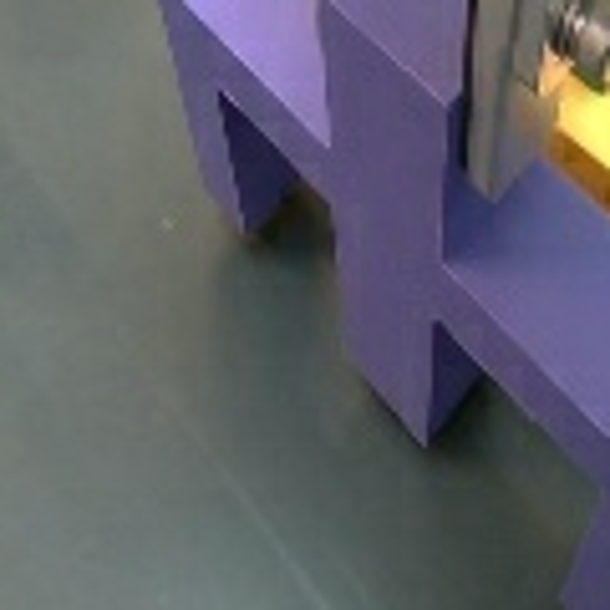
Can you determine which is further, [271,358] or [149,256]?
[149,256]

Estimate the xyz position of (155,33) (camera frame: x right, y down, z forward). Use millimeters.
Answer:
(-55, -76, 297)

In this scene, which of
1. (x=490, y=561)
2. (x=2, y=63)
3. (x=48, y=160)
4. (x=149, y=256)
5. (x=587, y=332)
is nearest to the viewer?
(x=587, y=332)

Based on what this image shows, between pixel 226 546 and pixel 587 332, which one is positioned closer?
pixel 587 332

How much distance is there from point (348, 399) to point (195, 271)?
0.193ft

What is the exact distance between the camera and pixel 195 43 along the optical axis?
0.205 m

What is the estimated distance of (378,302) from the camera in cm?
19.4

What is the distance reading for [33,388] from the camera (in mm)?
241

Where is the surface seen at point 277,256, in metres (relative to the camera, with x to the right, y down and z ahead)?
(-0.008, -0.012, 0.250)

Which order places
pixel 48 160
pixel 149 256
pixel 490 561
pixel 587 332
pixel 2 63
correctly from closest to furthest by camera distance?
pixel 587 332
pixel 490 561
pixel 149 256
pixel 48 160
pixel 2 63

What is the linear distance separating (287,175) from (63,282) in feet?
0.243

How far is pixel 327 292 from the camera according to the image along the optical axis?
243 mm

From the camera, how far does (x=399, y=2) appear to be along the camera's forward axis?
14.1cm

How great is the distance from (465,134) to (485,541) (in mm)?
97

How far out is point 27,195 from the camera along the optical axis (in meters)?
0.272

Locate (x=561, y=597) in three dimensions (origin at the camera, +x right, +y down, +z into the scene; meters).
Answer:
(0.063, 0.054, 0.193)

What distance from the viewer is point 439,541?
20.8cm

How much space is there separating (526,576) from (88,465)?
0.121 m

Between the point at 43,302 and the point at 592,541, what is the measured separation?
17.1 cm

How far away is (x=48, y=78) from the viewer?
0.961ft

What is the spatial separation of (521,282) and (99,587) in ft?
0.417

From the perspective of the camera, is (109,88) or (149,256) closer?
(149,256)

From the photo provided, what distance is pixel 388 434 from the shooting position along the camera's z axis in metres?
0.221
